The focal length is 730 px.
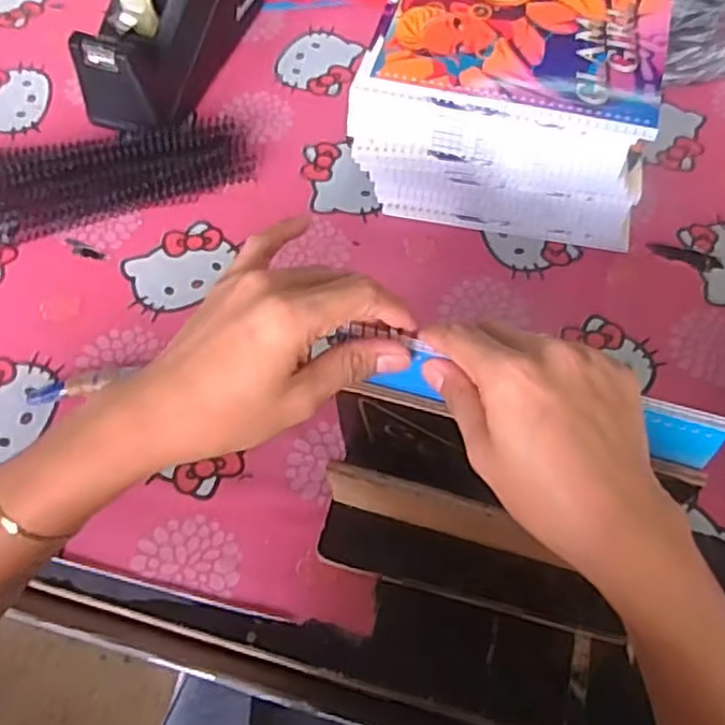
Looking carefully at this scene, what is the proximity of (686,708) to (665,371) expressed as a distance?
0.844ft

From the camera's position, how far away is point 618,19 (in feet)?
1.70

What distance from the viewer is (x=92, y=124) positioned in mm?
646

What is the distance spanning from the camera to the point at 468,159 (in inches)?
20.52

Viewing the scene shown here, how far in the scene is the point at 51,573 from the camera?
0.48 metres

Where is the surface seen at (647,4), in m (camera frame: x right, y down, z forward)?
(0.215, -0.271, 0.524)

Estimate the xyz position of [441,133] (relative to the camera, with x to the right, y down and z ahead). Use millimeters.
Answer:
(58, -165, 513)

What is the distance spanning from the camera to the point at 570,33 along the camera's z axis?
1.685 feet

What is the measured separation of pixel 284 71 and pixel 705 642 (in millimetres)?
582

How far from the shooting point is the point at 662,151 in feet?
2.02

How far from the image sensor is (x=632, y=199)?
52.4 centimetres

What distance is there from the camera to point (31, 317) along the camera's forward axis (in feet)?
1.85

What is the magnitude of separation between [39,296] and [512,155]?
370mm

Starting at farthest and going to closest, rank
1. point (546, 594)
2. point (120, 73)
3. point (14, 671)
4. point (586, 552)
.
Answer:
point (14, 671) > point (120, 73) > point (546, 594) > point (586, 552)

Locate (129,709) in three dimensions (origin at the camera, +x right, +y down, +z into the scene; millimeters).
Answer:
(-386, 576, 1298)

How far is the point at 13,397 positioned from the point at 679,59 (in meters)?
0.60

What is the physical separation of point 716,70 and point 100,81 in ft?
1.74

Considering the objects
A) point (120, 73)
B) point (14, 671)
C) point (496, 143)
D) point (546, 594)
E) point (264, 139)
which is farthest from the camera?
point (14, 671)

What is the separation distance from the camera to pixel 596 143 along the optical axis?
1.584 feet

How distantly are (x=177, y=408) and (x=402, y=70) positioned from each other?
301mm

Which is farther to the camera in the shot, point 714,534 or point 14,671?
point 14,671

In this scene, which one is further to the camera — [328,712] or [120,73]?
[120,73]

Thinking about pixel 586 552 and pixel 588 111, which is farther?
pixel 588 111
